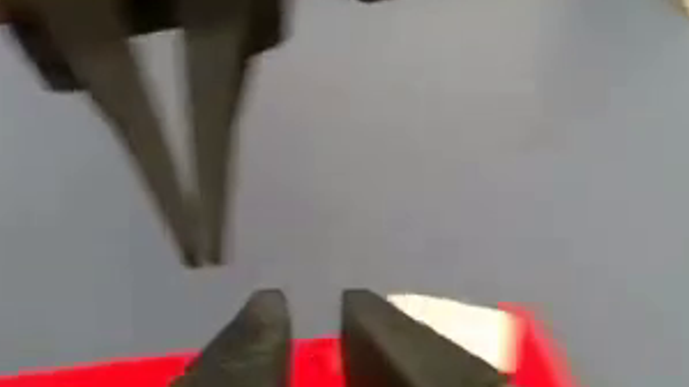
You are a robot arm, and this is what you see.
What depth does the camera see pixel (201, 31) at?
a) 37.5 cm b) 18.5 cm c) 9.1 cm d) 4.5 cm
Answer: b
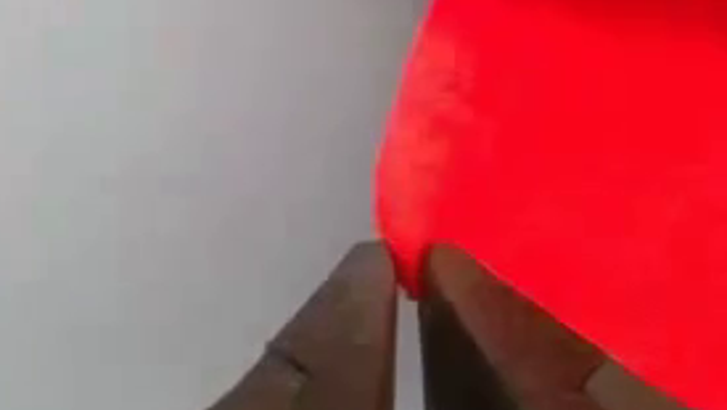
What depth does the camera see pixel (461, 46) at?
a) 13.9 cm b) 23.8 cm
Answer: a
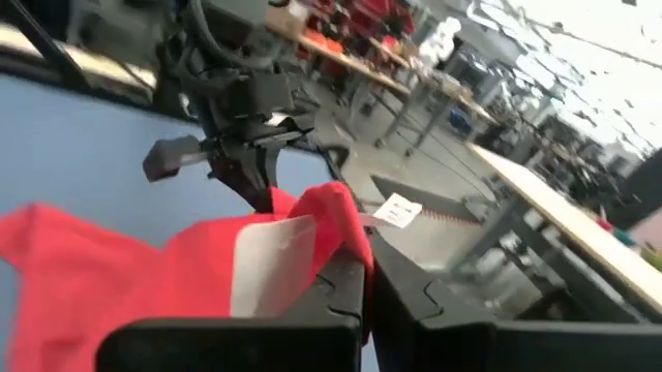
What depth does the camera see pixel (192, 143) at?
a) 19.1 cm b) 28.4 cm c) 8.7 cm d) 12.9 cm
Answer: b
